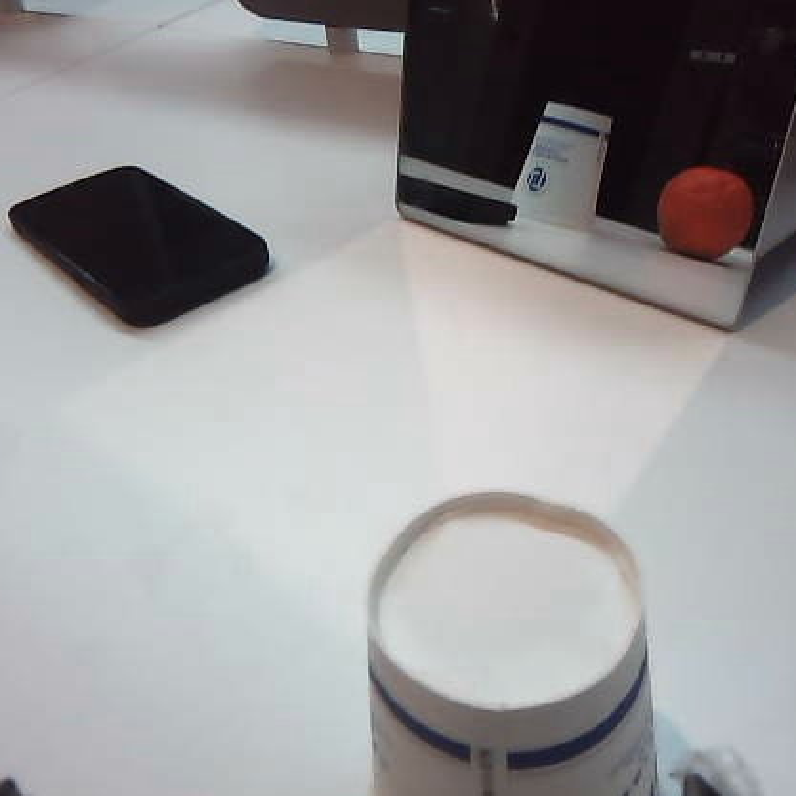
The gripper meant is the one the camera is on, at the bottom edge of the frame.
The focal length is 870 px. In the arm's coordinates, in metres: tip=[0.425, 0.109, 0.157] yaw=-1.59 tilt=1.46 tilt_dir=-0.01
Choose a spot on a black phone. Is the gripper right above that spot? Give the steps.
Black phone: at (142, 243)
Spot straight below the gripper: below the image
Gap right in the image ≈ -0.156 m
Gap up in the image ≈ 0.359 m
Image right, in the arm's axes = (cos(yaw), sin(yaw)) = (cos(-1.59), sin(-1.59)) = (-0.019, -1.000)
Image up, in the arm's axes = (-sin(yaw), cos(yaw)) = (1.000, -0.019)
Move = gap right · image right + gap up · image up = -0.156 · (-0.019, -1.000) + 0.359 · (1.000, -0.019) = (0.362, 0.149) m
New position = tip + move = (0.425, 0.109) + (0.362, 0.149) = (0.787, 0.258) m
Length of the move = √(0.362² + 0.149²) = 0.391 m
Lined up (within 0.02 m)? 0.391 ≥ 0.02, so no
